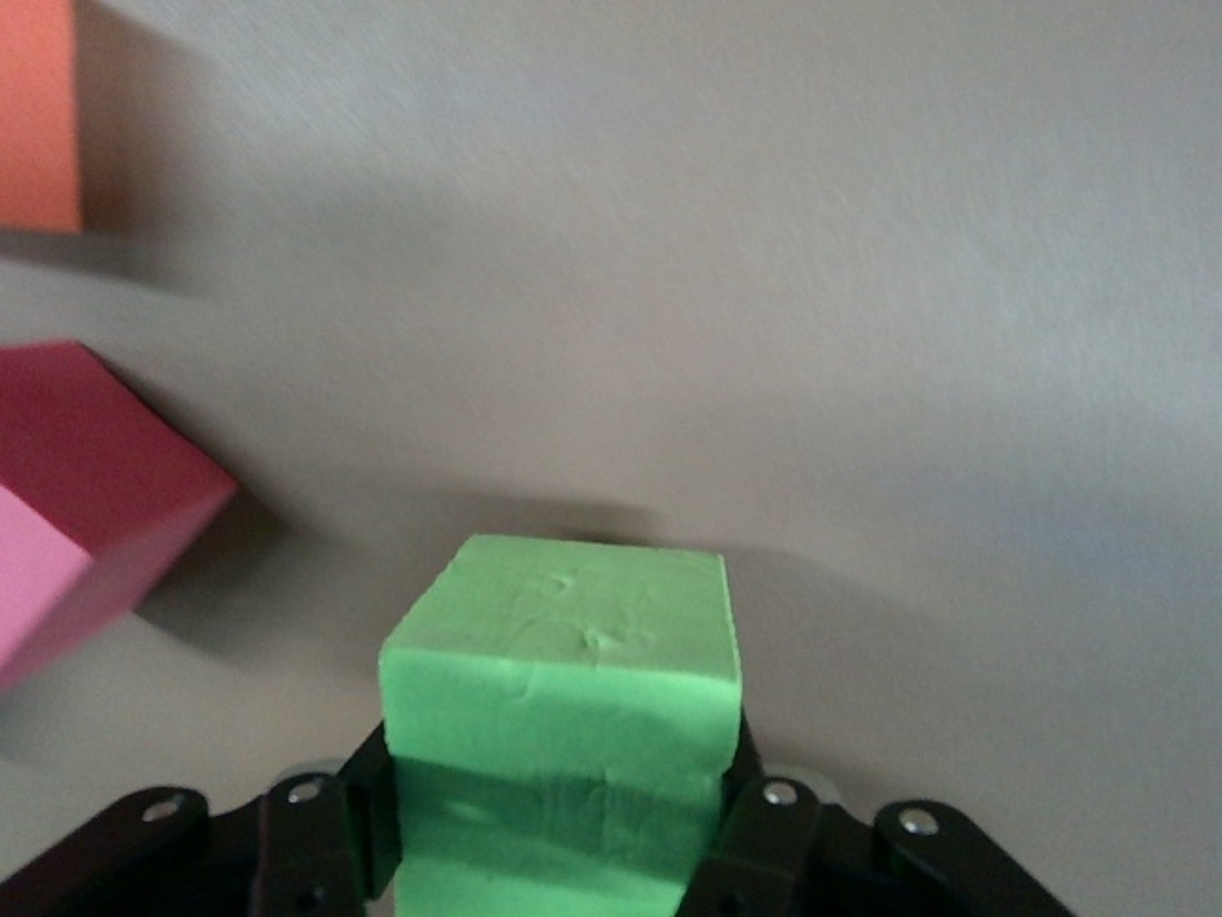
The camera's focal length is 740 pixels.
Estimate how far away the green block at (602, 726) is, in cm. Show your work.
Real span ≈ 5.8 cm
Opposite edges: (386, 726), (737, 726)
Span in pixels = 737 - 386 = 351 px
Distance = focal length * real span / span in pixels = 740 * 5.8 / 351 = 12.2 cm
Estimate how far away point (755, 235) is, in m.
0.188
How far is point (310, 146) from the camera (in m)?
0.188
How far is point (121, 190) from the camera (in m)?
0.194
